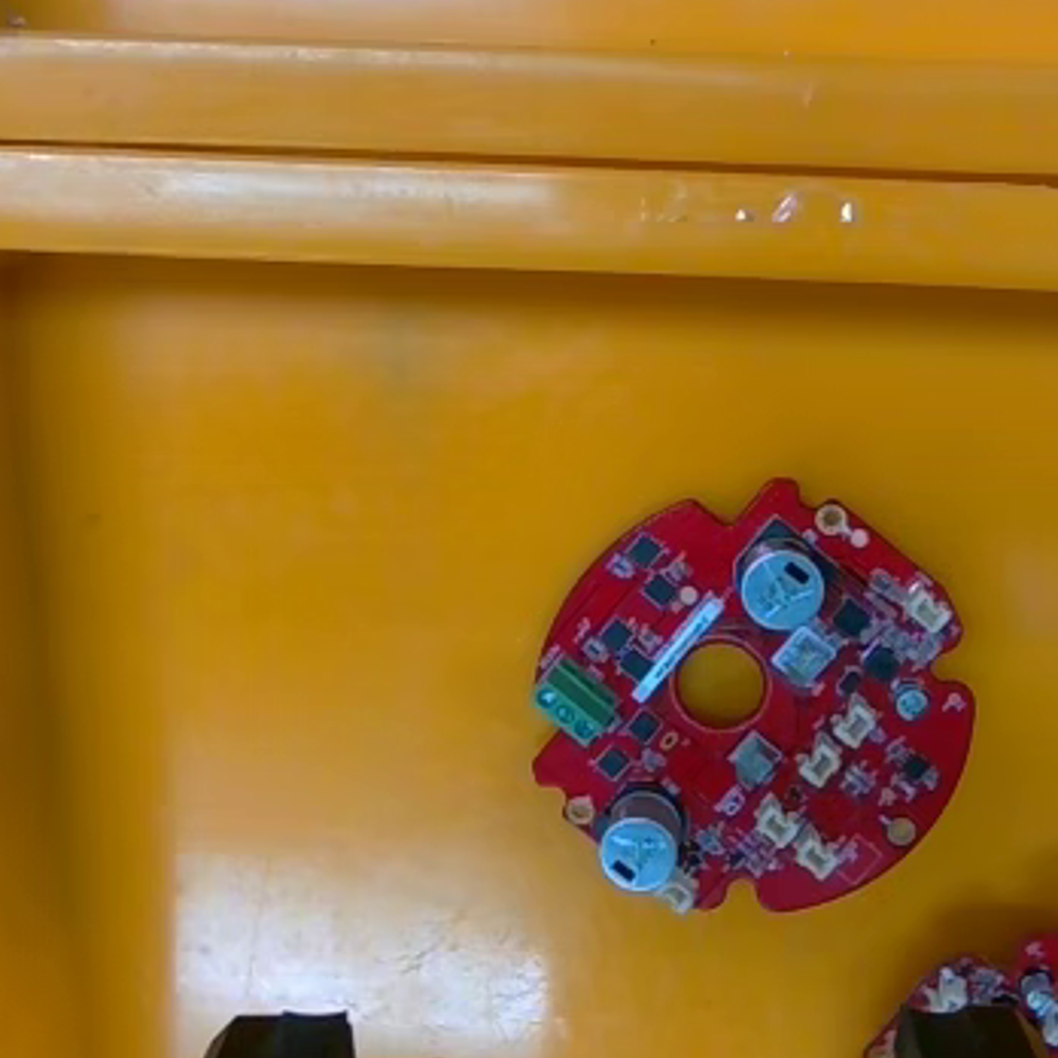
Between the yellow bin at (296, 293) and the red circuit board at (877, 630), the distance is 137 mm.
The width of the red circuit board at (877, 630) is 90 mm.
The yellow bin sits 239 mm from the camera.
The camera sees the red circuit board at (877, 630) at a depth of 248 mm.
